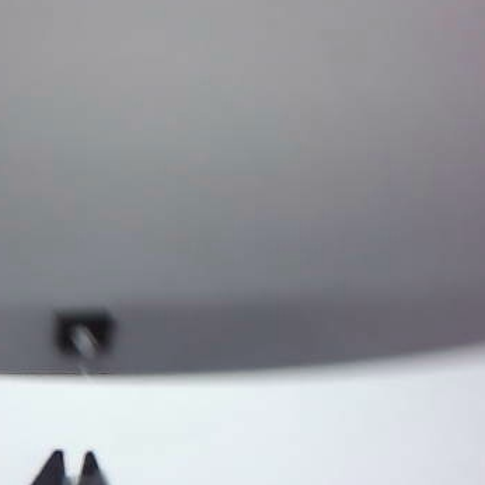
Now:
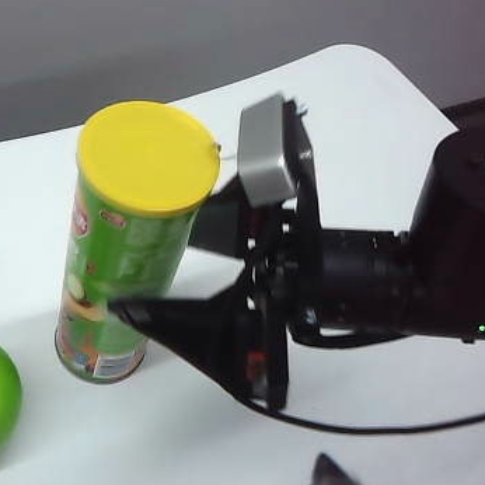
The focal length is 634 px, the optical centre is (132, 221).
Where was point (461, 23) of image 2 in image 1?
out of view
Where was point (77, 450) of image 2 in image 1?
out of view
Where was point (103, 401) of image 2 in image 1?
out of view
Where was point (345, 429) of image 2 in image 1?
out of view
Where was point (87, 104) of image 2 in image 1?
[278, 336]
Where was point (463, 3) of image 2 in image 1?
out of view
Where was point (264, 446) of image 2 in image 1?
out of view
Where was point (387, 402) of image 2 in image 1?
out of view
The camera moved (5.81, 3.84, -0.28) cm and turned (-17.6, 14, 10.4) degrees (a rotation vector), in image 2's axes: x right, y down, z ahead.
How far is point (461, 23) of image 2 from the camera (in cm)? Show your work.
Same point in image 1: out of view, so can't triangulate
Depth ≈ 147.1 cm
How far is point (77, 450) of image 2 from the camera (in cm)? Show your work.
Same point in image 1: out of view, so can't triangulate
Depth ≈ 42.4 cm
